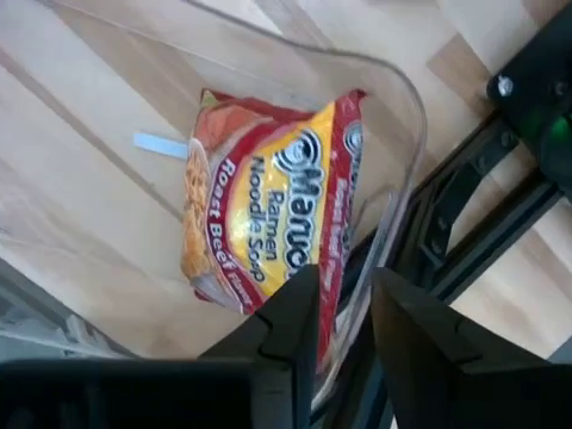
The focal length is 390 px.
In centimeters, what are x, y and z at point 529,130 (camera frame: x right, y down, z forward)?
(15.7, -5.4, 23.9)

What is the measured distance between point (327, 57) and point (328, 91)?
0.021m

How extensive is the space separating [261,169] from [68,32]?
15.3 centimetres

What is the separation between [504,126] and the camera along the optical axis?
241mm

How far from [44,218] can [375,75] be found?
0.770 ft

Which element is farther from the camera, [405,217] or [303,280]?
[405,217]

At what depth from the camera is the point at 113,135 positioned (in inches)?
9.88

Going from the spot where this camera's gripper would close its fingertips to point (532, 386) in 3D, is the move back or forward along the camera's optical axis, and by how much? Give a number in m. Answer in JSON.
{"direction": "back", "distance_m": 0.069}

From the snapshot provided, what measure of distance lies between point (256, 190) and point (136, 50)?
12.7 cm

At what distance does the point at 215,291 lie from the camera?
231 millimetres

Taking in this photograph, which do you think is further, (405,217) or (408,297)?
(405,217)

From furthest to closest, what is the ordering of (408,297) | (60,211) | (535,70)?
(60,211)
(535,70)
(408,297)

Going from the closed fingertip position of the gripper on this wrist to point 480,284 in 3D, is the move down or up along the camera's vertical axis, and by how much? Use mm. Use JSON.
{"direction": "down", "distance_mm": 35}

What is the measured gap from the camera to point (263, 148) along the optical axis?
0.188 m

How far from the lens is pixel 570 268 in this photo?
0.292 m

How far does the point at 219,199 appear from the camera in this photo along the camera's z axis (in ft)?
0.670

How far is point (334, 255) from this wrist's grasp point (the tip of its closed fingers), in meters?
0.080

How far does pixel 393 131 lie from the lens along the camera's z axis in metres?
0.261

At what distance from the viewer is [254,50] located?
0.804 feet

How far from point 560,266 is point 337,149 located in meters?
0.235

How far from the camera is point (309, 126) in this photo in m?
0.179

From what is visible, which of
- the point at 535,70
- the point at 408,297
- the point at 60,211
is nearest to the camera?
the point at 408,297

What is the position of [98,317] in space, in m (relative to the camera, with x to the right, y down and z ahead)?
(-0.130, 0.072, 0.277)

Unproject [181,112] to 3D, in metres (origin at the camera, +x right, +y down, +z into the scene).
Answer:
(-0.065, -0.064, 0.250)

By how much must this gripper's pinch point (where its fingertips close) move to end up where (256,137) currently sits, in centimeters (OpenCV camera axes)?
(-3.2, -5.7, 8.6)

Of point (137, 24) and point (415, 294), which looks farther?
point (137, 24)

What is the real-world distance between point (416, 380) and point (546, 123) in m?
0.238
